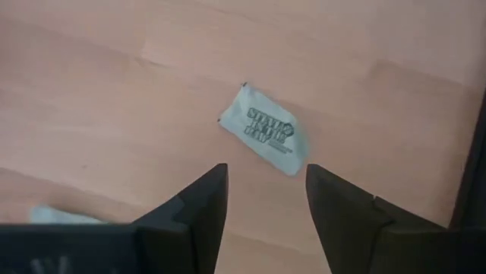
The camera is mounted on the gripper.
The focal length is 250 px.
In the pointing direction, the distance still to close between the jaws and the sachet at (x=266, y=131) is 5.8 centimeters.
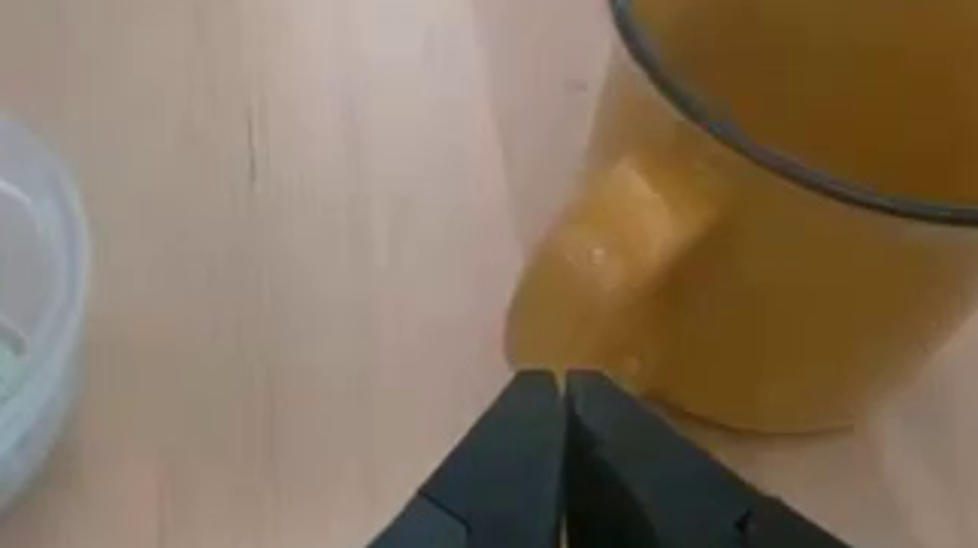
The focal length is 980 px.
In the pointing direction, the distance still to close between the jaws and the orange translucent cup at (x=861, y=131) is 16.6 centimeters.
